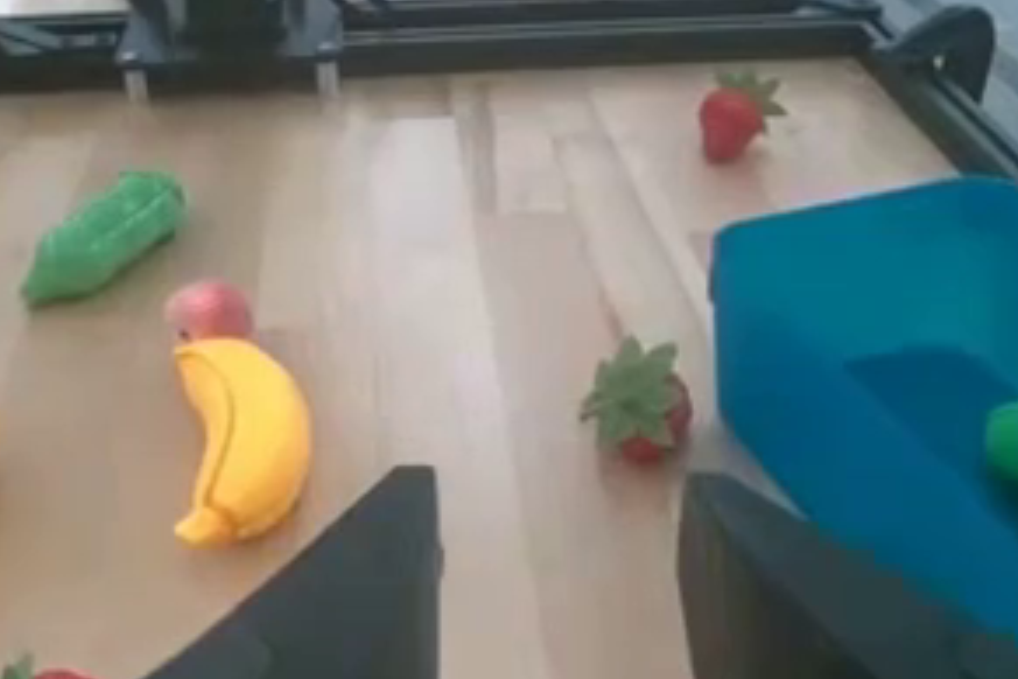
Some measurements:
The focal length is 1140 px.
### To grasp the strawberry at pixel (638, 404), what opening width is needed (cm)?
3.4 cm

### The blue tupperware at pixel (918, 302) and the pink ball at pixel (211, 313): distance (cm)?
26.7 cm

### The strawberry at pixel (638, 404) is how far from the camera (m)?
0.383 m

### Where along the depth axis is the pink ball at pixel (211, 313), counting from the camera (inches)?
16.9 in

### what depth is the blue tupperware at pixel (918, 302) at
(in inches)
16.9 in

